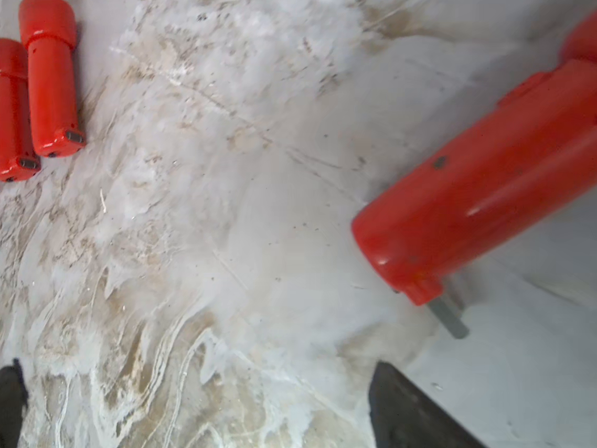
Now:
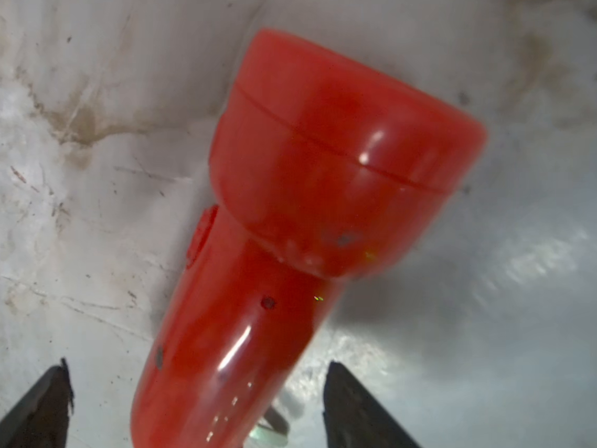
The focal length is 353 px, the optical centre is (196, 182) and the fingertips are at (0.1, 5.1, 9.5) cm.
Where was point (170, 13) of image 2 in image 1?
out of view
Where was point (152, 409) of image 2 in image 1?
[408, 200]
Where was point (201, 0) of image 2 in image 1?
out of view
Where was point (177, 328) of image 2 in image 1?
[480, 139]
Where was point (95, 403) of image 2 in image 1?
[265, 241]
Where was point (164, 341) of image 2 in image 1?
[449, 153]
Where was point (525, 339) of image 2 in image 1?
out of view
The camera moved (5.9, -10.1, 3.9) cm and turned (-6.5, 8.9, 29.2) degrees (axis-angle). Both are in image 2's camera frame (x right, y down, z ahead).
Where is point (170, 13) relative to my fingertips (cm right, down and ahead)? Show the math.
Same point in image 1: out of view, so can't triangulate
Estimated depth: about 10.5 cm
Right of the camera: about -0.8 cm
Down from the camera: about -4.7 cm
From the fingertips = (right, down, depth) - fingertips = (-0.8, -4.7, 10.5) - (0.1, 5.1, 9.5) = (-0.9, -9.8, 1.0) cm
Between the fingers? no
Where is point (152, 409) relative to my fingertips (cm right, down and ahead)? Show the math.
Same point in image 1: (408, 200)
Lens distortion: small
With the camera's turn undone = (408, 200) rotated by (6.5, -8.9, -29.2) degrees = (318, 75)
Parallax in y = 75 - 409 = -334 px
Pixels from centre = 75 - 182 = -107 px
Depth = (focal length * move down - pixels from centre * move ahead) / parallax = (353 * (-10.1) - (-107) * 3.9) / (-334) = (-3565.3 - (-417.3)) / (-334) = -3148 / (-334) = 9.4 cm
Right of the camera: about -1.2 cm
Down from the camera: about 5.7 cm
From the fingertips = (right, down, depth) - fingertips = (-1.2, 5.7, 9.4) - (0.1, 5.1, 9.5) = (-1.3, 0.6, -0.1) cm
Between the fingers? yes
